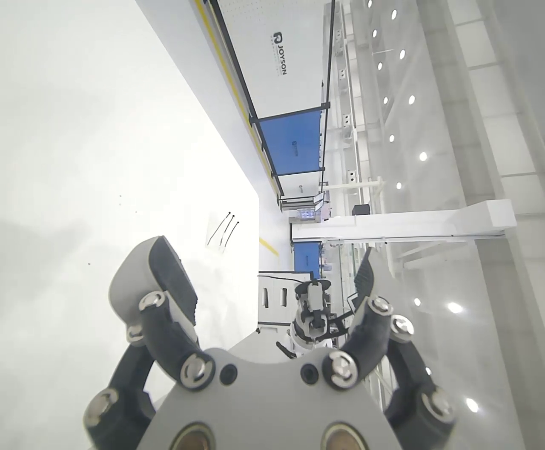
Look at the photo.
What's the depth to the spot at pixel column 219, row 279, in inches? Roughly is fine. 20 in
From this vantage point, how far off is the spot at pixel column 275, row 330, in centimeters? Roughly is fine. 119 cm
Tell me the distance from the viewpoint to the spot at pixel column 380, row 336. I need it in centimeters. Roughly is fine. 7 cm
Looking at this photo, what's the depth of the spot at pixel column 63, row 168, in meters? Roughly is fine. 0.20 m
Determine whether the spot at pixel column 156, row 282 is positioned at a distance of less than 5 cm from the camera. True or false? false
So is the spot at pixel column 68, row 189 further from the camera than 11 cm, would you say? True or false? true
